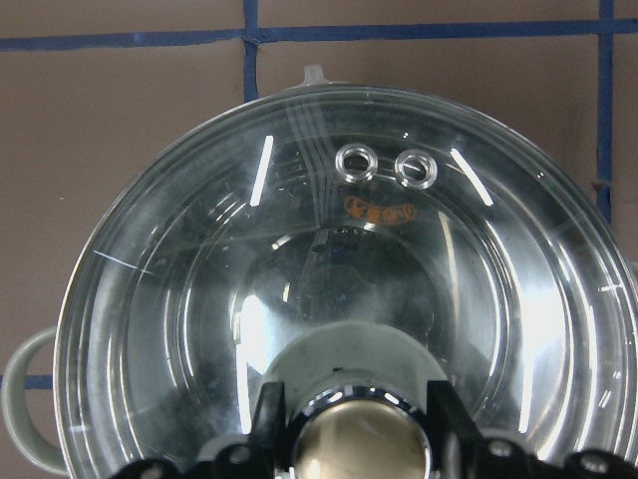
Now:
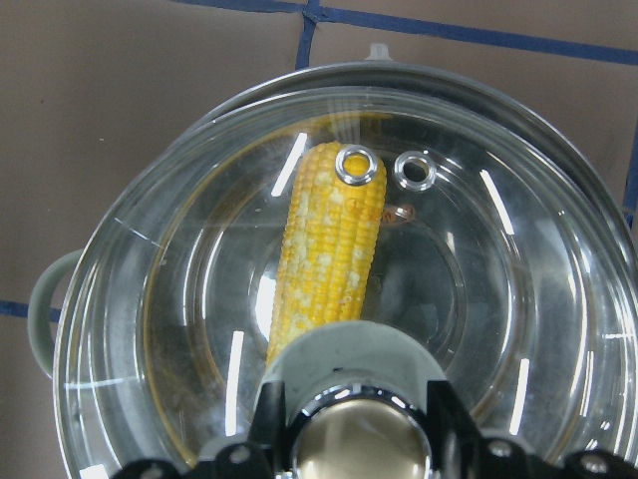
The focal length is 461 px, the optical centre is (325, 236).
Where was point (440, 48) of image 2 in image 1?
[386, 50]
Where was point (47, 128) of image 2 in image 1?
[3, 196]
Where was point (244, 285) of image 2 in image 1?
[224, 329]
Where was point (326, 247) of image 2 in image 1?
moved
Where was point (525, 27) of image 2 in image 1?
[469, 14]
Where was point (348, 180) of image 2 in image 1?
moved
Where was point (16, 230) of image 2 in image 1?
out of view
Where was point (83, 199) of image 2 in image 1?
[52, 262]
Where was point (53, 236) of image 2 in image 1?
[28, 304]
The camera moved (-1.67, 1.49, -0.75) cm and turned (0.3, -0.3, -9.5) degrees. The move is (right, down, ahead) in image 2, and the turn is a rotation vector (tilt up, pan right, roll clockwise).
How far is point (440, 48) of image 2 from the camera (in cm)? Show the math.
Same point in image 1: (386, 50)
Lens distortion: small
Without the rotation = (386, 50) rotated by (-0.3, 0.3, 9.5) degrees = (418, 65)
Disparity in x = 418 - 440 = -22 px
Pixels from centre = 418 - 325 = 93 px
Depth = (focal length * move right - pixels from centre * move ahead) / disparity = (461 * (-1.67) - 93 * (-0.75)) / (-22) = (-769.87 - (-69.75)) / (-22) = -700.12 / (-22) = 31.8 cm
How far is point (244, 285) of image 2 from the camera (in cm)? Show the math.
Same point in image 1: (224, 329)
Lens distortion: small
Without the rotation = (224, 329) rotated by (-0.3, 0.3, 9.5) degrees = (212, 314)
Disparity in x = 212 - 244 = -32 px
Pixels from centre = 212 - 325 = -113 px
Depth = (focal length * move right - pixels from centre * move ahead) / disparity = (461 * (-1.67) - (-113) * (-0.75)) / (-32) = (-769.87 - 84.75) / (-32) = -854.62 / (-32) = 26.7 cm
